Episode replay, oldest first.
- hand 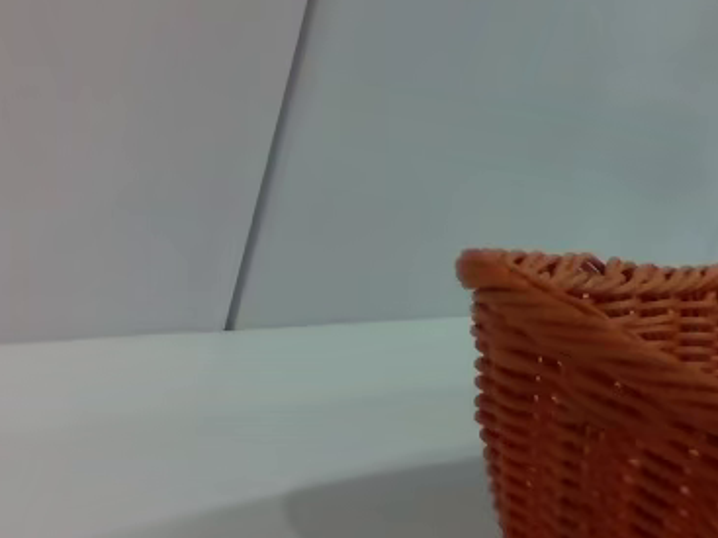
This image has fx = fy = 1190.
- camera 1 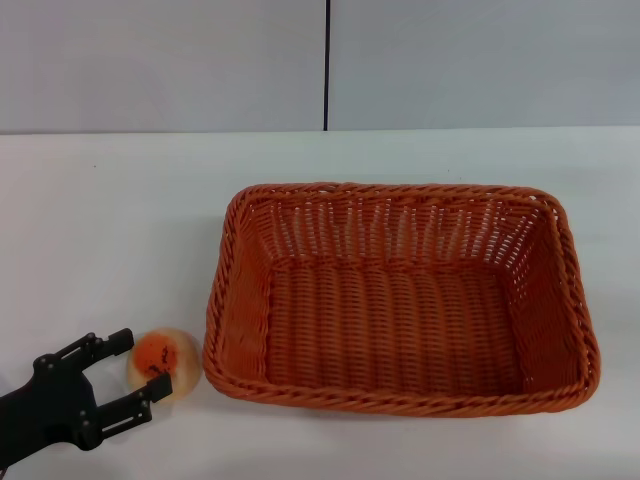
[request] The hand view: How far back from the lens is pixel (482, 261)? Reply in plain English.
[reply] Depth: 0.363 meters.
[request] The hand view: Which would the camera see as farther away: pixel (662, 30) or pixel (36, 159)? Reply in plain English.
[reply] Pixel (662, 30), it's more distant.
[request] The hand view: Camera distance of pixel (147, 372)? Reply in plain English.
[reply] 0.548 meters, roughly.
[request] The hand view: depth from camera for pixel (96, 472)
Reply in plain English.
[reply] Somewhere near 0.453 meters.
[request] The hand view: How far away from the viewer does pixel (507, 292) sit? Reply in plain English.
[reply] Approximately 0.354 meters.
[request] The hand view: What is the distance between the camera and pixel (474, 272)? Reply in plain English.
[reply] 0.366 meters, roughly.
